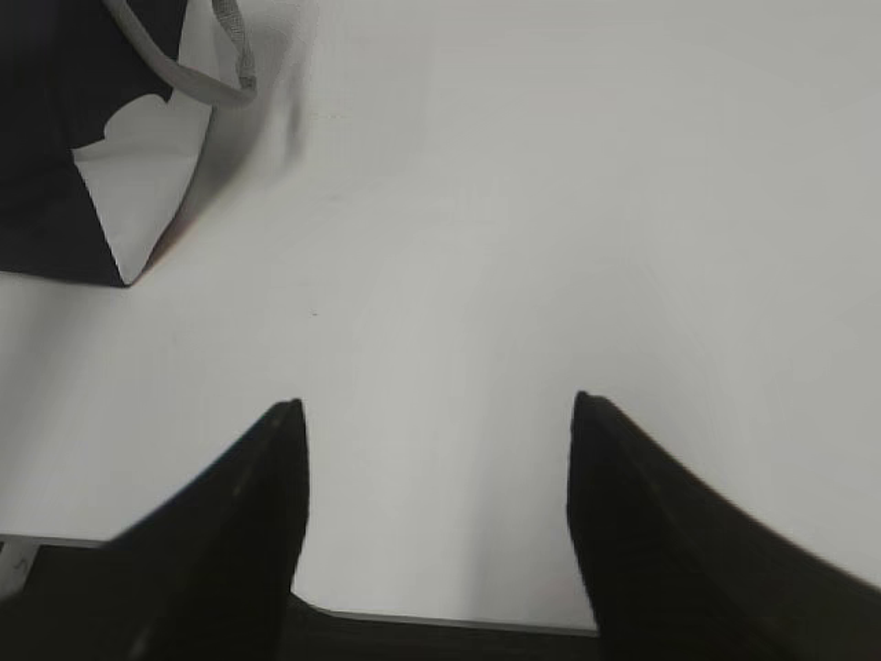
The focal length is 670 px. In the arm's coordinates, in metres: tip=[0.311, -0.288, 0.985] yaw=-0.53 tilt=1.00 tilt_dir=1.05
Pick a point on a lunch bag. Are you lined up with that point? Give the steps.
Lunch bag: pixel (83, 153)
Spot straight below the gripper: (435, 625)
Gap right in the image ≈ -0.188 m
Gap up in the image ≈ 0.230 m
Image right, in the arm's axes = (cos(yaw), sin(yaw)) = (cos(-0.53), sin(-0.53)) = (0.863, -0.506)
Image up, in the arm's axes = (-sin(yaw), cos(yaw)) = (0.506, 0.863)
Move = gap right × image right + gap up × image up = -0.188 × (0.863, -0.506) + 0.230 × (0.506, 0.863) = (-0.046, 0.294) m
Goal = tip + move = (0.311, -0.288) + (-0.046, 0.294) = (0.265, 0.006) m
Distance to move = √((-0.046)² + 0.294²) = 0.298 m
Lined up (within 0.02 m)? 0.298 ≥ 0.02, so no
